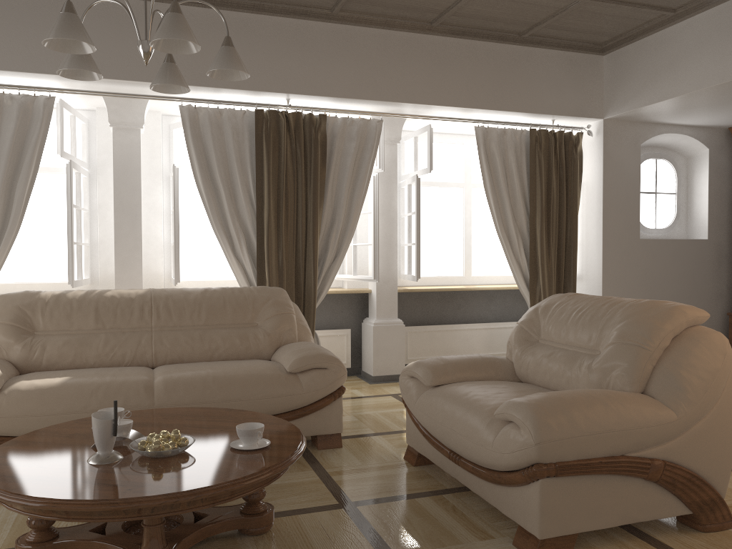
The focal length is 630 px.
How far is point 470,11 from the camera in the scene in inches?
184

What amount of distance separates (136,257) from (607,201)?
4026 mm

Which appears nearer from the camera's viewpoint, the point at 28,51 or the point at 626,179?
the point at 28,51

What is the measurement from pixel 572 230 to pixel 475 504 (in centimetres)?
342

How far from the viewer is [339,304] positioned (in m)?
5.79

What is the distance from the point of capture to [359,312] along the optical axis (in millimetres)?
5860

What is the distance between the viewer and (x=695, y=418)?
8.15 ft

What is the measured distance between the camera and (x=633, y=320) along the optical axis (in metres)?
2.70

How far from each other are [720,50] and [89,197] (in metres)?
4.90

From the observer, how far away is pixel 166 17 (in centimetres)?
210

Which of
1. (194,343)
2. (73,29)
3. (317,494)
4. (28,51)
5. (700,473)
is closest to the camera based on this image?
(73,29)

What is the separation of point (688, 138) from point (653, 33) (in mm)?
1356

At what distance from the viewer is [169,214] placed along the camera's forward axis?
5.39 metres

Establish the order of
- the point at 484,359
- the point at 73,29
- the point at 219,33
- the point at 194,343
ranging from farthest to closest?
1. the point at 219,33
2. the point at 194,343
3. the point at 484,359
4. the point at 73,29

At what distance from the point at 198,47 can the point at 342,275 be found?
3.67m

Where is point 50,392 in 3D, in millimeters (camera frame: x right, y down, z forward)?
(-1564, 586, 3141)

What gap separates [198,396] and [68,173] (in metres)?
2.18

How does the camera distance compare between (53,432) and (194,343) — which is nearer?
(53,432)

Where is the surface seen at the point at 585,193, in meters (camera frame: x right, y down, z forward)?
(2.02, -0.75, 5.84)

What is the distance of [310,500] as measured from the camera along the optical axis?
2.85 metres

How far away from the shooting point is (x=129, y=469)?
2115 millimetres

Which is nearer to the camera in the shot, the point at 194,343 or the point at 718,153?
the point at 194,343

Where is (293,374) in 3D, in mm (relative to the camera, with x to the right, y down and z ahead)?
(-410, 564, 3583)
